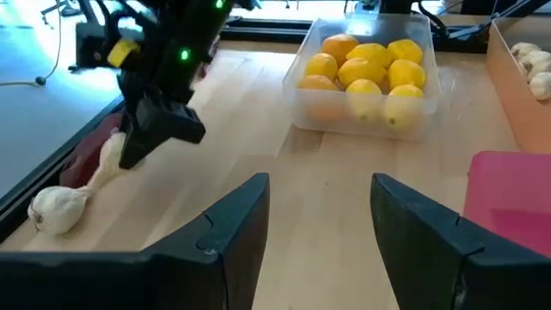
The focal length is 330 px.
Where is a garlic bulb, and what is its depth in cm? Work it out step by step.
Position in the image: (545, 80)
Edges: (543, 72), (543, 99)
Apparent span = 99 − 72 = 27 px
Physical span ≈ 3.3 cm
Depth = focal length × physical span ÷ apparent span = 330 × 3.3 ÷ 27 = 40.3 cm
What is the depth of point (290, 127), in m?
0.445
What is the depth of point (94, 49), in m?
0.277
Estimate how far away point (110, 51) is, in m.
0.284
